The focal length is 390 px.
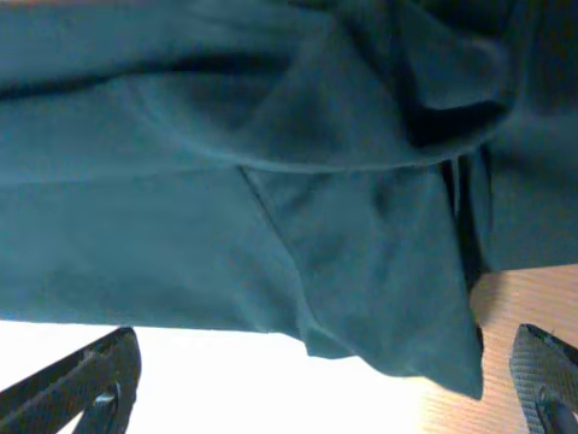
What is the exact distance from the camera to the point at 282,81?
200 mm

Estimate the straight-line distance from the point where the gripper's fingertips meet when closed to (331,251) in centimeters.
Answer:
12.5

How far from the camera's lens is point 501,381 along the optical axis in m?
0.244

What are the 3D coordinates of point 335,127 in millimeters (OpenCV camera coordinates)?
(24, -45, 195)

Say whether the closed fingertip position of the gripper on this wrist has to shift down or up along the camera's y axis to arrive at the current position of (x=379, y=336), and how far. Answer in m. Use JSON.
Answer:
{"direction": "down", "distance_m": 0.032}

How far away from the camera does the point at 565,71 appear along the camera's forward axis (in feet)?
0.569

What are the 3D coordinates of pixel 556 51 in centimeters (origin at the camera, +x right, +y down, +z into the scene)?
(12.7, -7.8, 17.2)

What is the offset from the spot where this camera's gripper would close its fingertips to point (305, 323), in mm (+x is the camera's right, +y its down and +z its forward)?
(2, 28, 136)

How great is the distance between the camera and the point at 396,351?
21.2cm

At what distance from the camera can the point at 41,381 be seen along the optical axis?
7.1 centimetres

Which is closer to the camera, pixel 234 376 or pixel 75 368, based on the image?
pixel 75 368

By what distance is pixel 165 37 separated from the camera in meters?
0.209

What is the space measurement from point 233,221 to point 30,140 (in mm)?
124

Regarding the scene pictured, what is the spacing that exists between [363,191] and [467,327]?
9.1 centimetres

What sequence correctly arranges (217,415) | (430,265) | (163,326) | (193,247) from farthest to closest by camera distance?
1. (217,415)
2. (163,326)
3. (193,247)
4. (430,265)

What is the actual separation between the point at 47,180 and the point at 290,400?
21.4 cm

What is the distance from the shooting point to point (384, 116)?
189 mm

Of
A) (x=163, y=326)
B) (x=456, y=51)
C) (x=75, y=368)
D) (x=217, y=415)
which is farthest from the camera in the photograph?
(x=217, y=415)

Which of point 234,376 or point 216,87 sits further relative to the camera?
point 234,376

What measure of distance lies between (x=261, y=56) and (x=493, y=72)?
11.4 cm

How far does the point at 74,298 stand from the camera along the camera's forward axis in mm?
274

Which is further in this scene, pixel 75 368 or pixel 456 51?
pixel 456 51

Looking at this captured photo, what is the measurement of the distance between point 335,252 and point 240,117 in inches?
3.48

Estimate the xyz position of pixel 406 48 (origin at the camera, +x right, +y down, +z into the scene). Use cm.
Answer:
(5.7, -8.1, 18.3)

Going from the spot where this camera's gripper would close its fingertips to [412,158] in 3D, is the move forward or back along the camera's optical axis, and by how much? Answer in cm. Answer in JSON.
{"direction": "forward", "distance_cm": 9.5}

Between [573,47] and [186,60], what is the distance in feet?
0.629

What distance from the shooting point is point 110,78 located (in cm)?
22.1
